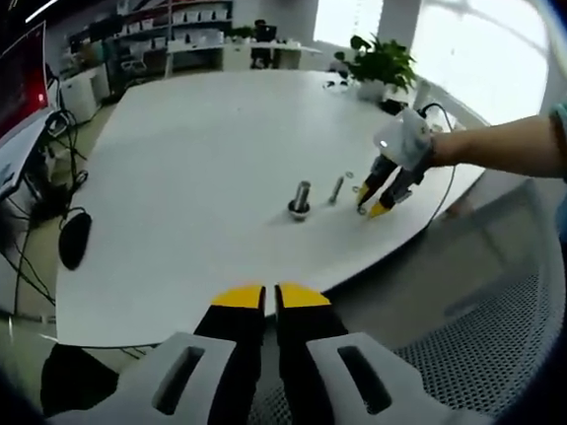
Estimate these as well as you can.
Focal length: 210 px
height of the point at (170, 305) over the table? 0.000 meters
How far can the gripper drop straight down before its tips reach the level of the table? 0.149 meters
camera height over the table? 0.273 meters
